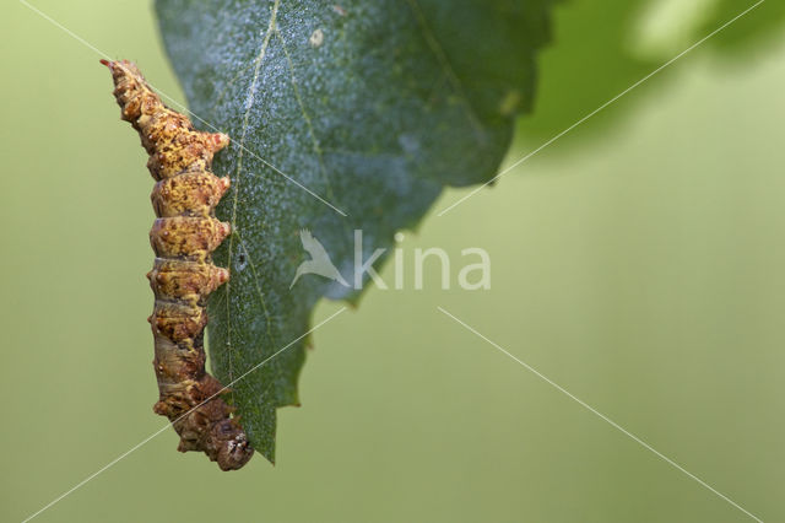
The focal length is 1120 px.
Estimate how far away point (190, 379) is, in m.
0.08
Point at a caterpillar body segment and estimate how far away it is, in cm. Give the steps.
Pixel: (182, 267)
Edges: (134, 64), (222, 469)
Size in the image = √((222 - 134)² + (469 - 64)²) = 414 px
True size ≈ 3.0 cm
Distance from the camera = focal length × true size / size in the image = 1120 × 3.0 / 414 = 8.1 cm
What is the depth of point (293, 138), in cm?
7.1
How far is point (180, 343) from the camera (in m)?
0.08
